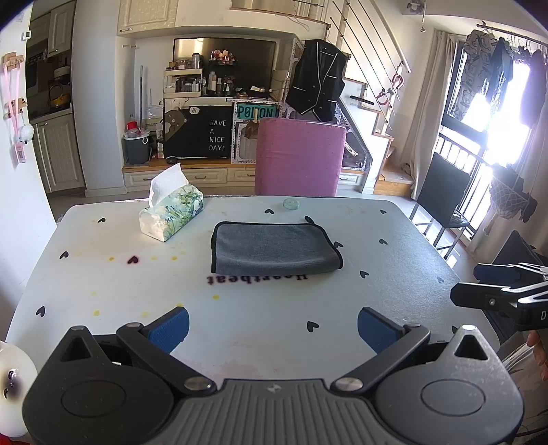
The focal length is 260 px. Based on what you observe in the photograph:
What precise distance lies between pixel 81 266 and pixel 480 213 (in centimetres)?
306.0

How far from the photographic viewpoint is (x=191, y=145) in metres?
2.018

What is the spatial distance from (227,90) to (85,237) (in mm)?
1786

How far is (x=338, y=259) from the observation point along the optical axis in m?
0.567

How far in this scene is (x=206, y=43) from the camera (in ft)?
5.496

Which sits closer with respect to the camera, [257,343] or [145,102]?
[257,343]

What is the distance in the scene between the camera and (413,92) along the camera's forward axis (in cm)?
227.6

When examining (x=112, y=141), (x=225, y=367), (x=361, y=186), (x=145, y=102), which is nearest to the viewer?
(x=225, y=367)

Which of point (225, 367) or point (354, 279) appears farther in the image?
point (354, 279)

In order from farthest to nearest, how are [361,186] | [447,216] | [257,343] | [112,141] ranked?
[361,186] > [112,141] > [447,216] > [257,343]

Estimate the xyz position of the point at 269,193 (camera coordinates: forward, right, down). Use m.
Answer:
(2.072, -0.029, -0.461)

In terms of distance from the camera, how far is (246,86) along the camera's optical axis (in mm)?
2021

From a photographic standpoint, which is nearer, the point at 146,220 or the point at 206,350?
the point at 206,350

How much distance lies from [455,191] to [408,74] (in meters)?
1.361

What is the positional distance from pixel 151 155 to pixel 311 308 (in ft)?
7.307

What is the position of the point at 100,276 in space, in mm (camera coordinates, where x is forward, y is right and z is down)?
(470, -380, 61)

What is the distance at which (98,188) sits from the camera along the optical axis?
6.397 feet

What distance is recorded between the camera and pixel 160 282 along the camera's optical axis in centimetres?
49.1

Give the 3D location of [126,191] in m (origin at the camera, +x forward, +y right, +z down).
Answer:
(2.048, -1.355, -0.535)

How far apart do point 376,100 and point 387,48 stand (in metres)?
0.560

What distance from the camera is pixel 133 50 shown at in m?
1.523

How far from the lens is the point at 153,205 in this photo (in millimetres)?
550

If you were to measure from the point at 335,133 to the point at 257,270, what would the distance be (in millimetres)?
1805
